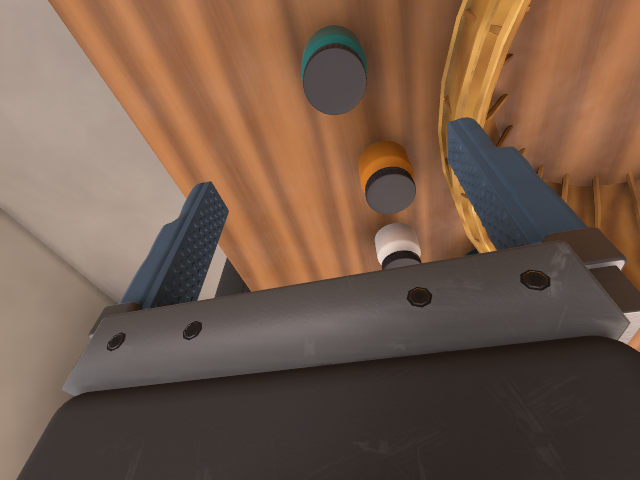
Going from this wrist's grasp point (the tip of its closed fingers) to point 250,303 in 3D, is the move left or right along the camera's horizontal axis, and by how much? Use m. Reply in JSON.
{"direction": "left", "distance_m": 0.019}

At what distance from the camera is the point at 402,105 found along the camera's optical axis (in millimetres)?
314

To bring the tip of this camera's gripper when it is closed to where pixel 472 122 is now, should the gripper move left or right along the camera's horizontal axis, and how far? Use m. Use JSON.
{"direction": "right", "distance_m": 0.058}

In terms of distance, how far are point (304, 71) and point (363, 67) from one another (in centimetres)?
4.4

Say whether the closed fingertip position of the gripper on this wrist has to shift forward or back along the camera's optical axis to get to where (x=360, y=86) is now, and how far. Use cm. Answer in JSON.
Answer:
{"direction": "forward", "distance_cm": 9.4}

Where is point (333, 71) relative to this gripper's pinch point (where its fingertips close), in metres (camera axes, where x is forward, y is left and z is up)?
(0.087, -0.007, 0.094)

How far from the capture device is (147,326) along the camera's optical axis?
3.03 inches

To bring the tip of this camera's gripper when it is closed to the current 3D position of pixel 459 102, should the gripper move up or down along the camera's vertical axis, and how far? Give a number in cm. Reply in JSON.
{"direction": "up", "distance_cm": 5.3}

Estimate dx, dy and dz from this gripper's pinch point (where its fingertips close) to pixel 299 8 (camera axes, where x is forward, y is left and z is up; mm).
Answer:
(110, 20, 158)

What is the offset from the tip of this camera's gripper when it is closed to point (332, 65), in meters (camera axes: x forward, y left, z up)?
(0.084, -0.006, 0.097)

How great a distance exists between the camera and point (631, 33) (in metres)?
0.270

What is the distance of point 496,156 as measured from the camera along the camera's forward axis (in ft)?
0.349

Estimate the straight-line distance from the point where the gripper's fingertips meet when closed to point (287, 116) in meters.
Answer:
0.199

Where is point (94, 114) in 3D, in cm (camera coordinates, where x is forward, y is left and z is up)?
(108.4, 77.2, 43.0)

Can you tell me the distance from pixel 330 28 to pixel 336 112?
70 mm

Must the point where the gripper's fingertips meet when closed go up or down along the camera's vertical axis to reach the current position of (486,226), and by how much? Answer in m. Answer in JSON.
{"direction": "down", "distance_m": 0.028}

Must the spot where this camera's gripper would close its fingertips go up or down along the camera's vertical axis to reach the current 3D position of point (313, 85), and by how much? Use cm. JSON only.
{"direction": "up", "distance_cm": 8.7}

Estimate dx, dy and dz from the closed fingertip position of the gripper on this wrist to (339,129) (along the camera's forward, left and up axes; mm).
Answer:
(181, -18, 83)

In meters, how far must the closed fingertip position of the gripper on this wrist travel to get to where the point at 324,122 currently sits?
0.197
